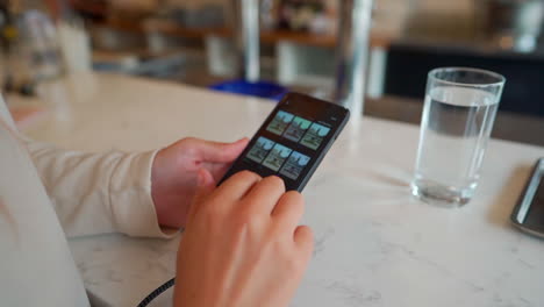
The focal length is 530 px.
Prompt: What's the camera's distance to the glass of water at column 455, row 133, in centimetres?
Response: The estimated depth of the glass of water at column 455, row 133 from the camera is 52.3 cm.

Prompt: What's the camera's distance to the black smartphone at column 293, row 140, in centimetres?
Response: The estimated depth of the black smartphone at column 293, row 140 from the camera is 46.1 cm.

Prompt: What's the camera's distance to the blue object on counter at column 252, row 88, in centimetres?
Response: The estimated depth of the blue object on counter at column 252, row 88 from the camera is 91.1 cm.

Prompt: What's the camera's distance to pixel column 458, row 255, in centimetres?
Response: The estimated depth of pixel column 458, row 255 from the camera is 44.3 cm.

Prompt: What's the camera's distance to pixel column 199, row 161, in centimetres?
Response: The estimated depth of pixel column 199, row 161 from the camera is 49.9 cm.

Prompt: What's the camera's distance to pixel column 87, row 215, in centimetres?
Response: The estimated depth of pixel column 87, row 215 from the camera is 47.4 cm.

